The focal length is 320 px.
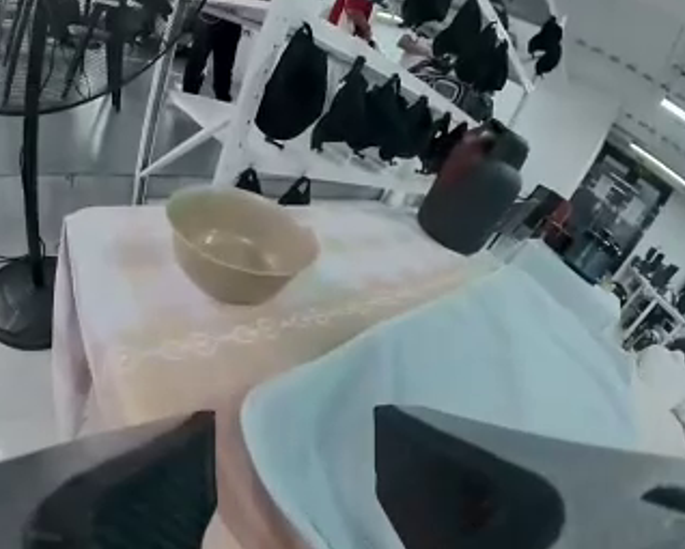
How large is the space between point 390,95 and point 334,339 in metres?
0.91

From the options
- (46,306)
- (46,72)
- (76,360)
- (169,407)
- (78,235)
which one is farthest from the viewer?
(46,306)

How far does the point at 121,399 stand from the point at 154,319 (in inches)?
2.28

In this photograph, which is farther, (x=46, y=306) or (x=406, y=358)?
(x=46, y=306)

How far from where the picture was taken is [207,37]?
2041mm

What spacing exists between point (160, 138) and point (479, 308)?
4.147 ft

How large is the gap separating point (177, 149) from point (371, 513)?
104.1 centimetres

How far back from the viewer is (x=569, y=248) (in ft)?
5.79

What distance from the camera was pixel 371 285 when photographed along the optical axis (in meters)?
0.35

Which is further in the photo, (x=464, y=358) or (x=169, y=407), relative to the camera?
(x=464, y=358)

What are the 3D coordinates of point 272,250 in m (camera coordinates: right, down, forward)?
(-0.060, -0.020, 0.272)

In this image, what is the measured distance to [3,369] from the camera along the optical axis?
0.61m

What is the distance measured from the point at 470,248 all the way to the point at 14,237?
1.49 m

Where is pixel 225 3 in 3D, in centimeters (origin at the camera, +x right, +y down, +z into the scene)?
(-29.1, -73.1, 66.6)

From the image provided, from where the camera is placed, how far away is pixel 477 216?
20.80 inches

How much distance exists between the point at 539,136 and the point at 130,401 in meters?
6.20

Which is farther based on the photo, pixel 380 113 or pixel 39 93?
pixel 380 113

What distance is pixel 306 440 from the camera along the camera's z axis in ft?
0.57

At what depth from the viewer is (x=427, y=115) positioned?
3.612 ft

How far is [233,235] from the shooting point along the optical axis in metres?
0.26

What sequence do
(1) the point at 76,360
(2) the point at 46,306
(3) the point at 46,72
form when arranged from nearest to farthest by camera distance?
(1) the point at 76,360
(3) the point at 46,72
(2) the point at 46,306

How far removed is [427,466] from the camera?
0.232 ft

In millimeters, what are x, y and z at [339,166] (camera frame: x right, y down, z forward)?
(-5, -356, 1043)
